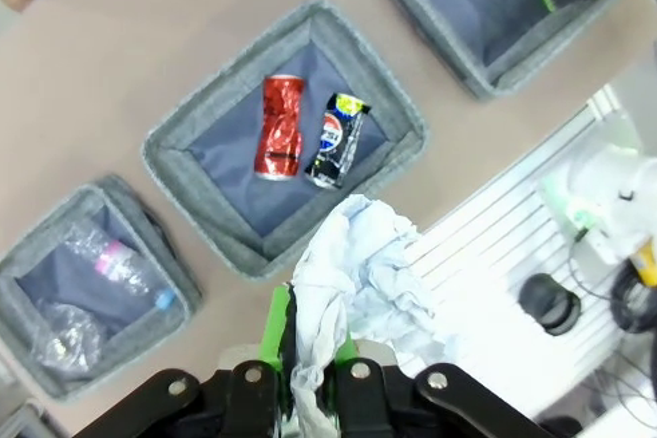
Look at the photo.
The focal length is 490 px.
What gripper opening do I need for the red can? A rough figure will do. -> 4 centimeters
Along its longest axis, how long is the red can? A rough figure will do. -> 12 centimeters
